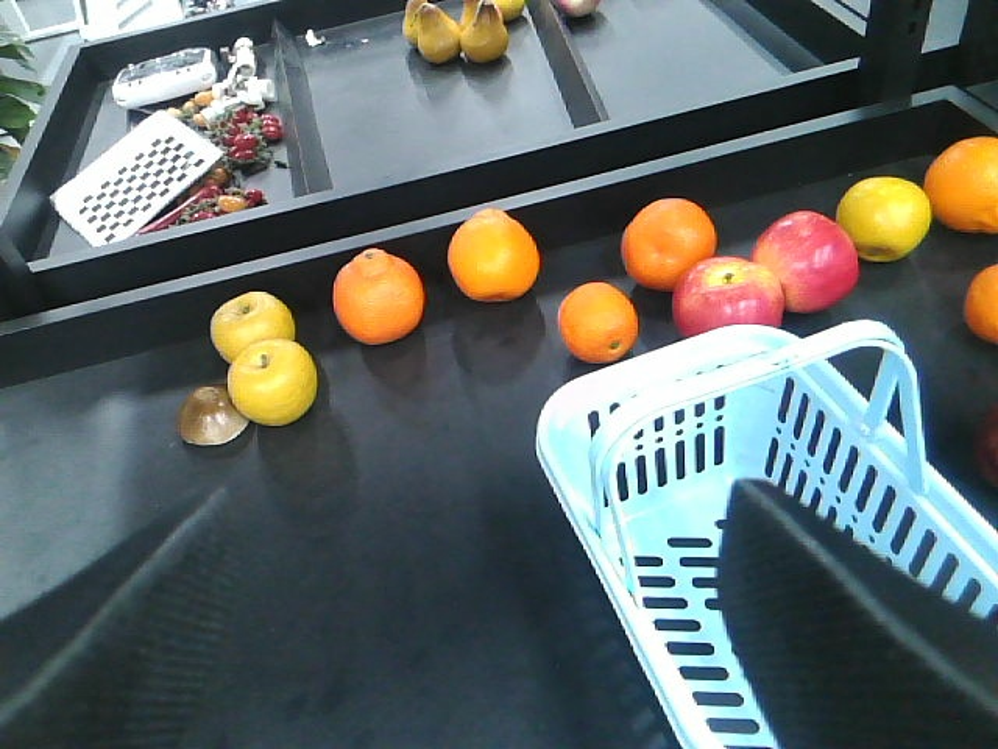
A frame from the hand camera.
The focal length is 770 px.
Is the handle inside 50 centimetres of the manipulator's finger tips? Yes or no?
yes
